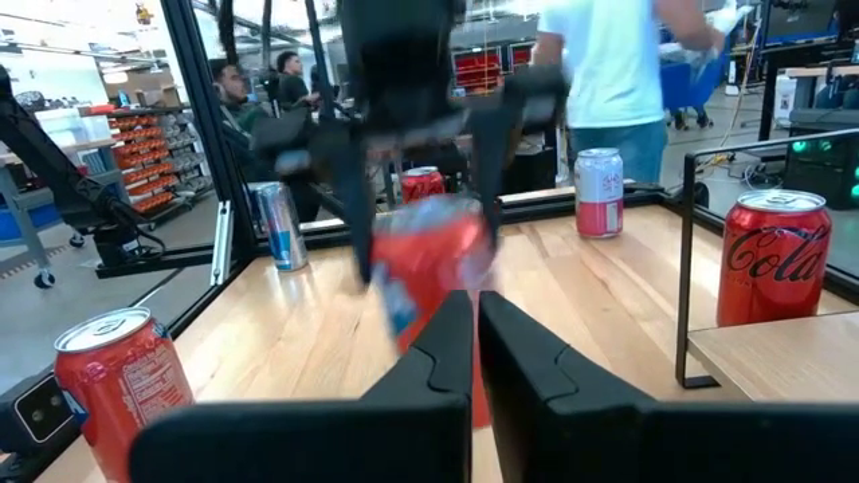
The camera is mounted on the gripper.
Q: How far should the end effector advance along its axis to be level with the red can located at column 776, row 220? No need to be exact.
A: 8 inches.
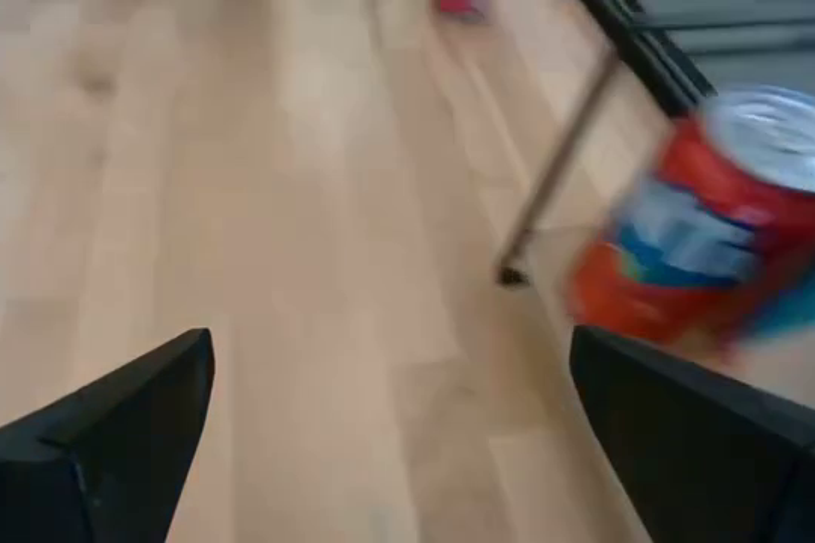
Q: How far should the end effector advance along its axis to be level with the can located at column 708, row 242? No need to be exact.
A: 3 inches.
